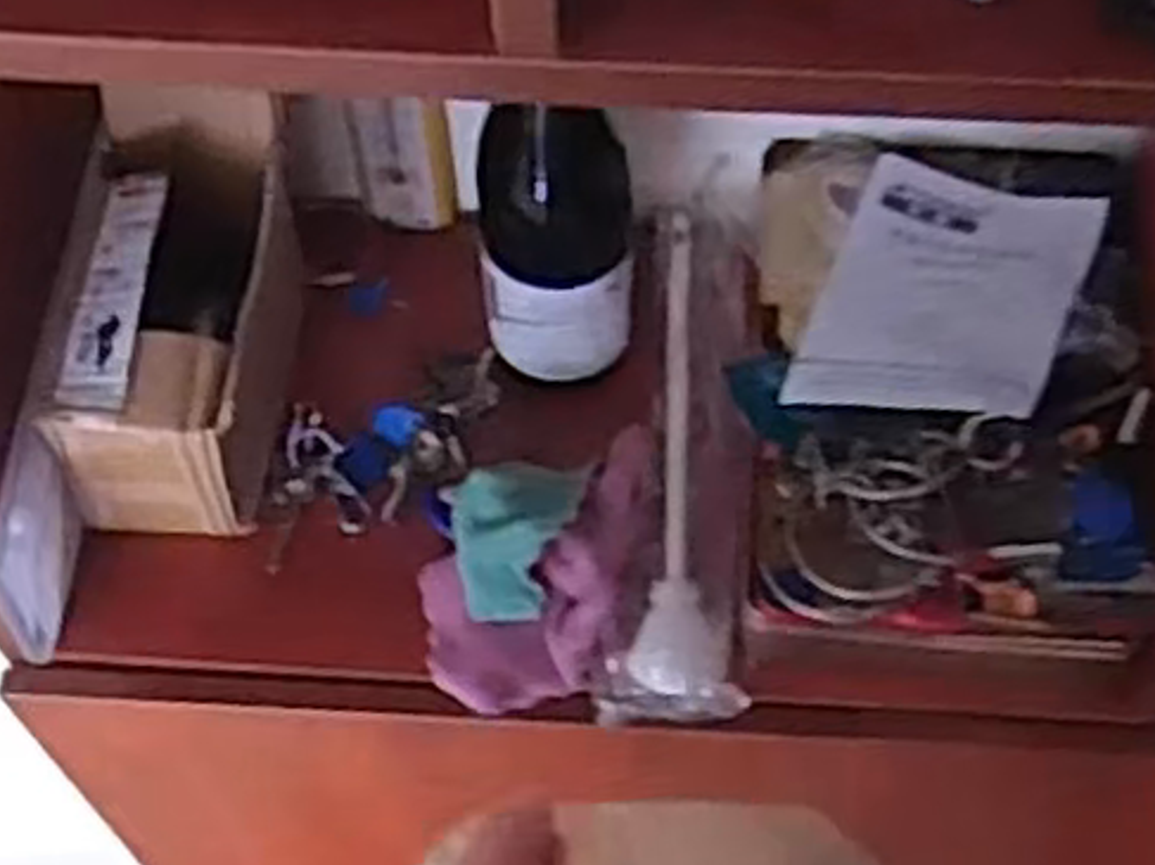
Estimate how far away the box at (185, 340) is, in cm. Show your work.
Edges: (228, 90), (138, 535)
Physical span across the view: about 23.8 cm
Span in pixels = sqrt((228 - 138)^2 + (535 - 90)^2) = 454 px
Focal length: about 1630 px
Depth = focal length * physical span / span in pixels = 1630 * 23.8 / 454 = 85.4 cm
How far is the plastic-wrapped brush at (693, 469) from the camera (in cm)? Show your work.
Edges: (680, 210), (670, 724)
Physical span across the view: about 27.5 cm
Span in pixels = sqrt((680 - 670)^2 + (724 - 210)^2) = 514 px
Depth = focal length * physical span / span in pixels = 1630 * 27.5 / 514 = 87.2 cm
